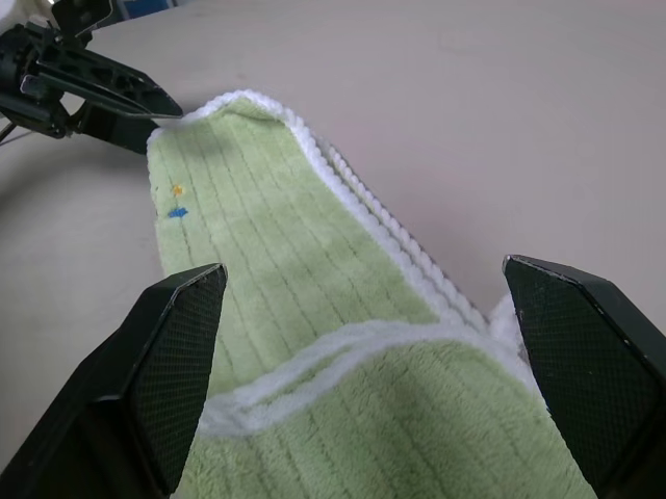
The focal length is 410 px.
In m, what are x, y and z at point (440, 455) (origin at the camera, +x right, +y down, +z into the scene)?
(0.034, 0.063, 0.124)

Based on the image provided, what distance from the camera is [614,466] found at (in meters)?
0.064

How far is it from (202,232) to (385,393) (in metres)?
0.146

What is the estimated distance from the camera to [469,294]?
0.179m

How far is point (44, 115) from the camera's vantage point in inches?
9.51

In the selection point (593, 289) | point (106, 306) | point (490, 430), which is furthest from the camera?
point (106, 306)

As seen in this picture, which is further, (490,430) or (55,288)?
(55,288)

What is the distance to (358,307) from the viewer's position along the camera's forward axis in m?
0.184

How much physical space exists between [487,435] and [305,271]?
0.361 feet

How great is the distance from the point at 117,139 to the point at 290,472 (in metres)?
0.257

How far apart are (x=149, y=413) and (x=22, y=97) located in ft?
0.835

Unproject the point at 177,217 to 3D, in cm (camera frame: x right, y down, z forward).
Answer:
(-9.0, -1.9, 24.7)

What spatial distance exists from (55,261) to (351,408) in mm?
206

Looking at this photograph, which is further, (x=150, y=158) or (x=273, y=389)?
(x=150, y=158)

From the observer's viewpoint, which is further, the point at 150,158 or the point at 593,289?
the point at 150,158

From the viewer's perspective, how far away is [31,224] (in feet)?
0.895

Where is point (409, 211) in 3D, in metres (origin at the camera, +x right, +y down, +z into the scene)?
(0.045, -0.021, 0.225)

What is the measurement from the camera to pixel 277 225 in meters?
0.232

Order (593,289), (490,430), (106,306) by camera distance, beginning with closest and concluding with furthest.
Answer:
(593,289) → (490,430) → (106,306)

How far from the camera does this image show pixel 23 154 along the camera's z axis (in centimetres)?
34.2

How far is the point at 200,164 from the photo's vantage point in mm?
275

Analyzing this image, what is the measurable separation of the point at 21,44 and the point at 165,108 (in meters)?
0.081

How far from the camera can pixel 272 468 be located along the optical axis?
0.429ft
